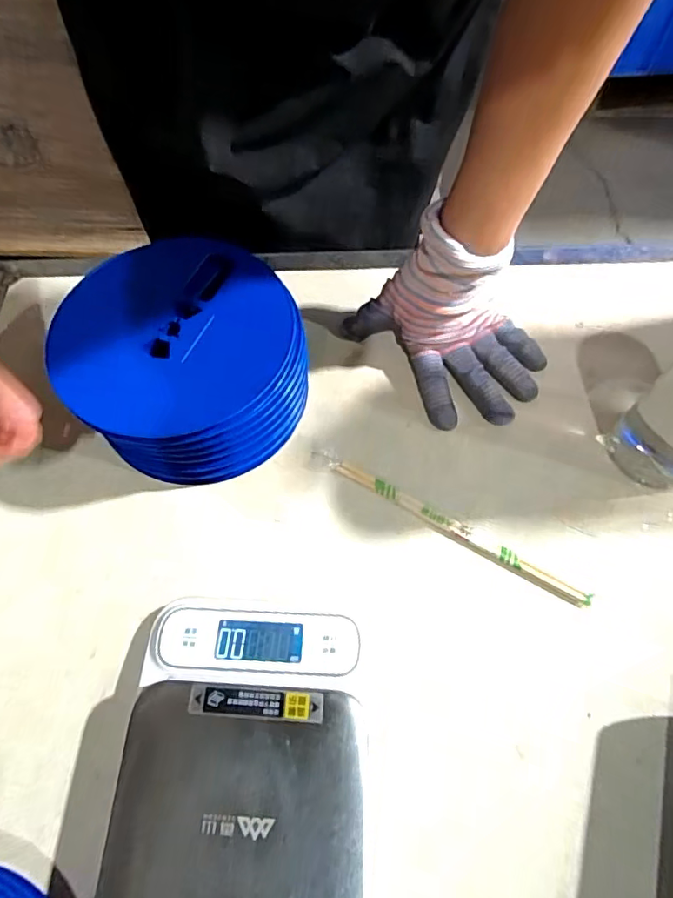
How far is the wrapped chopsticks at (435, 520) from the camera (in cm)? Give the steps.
Opposite edges: (312, 451), (590, 603)
Physical size ≈ 23.3 cm
Apparent size = √((590 − 312)² + (603 − 451)²) = 317 px
Focal length ≈ 530 px
Depth = focal length × physical size ÷ apparent size = 530 × 23.3 ÷ 317 = 39.0 cm
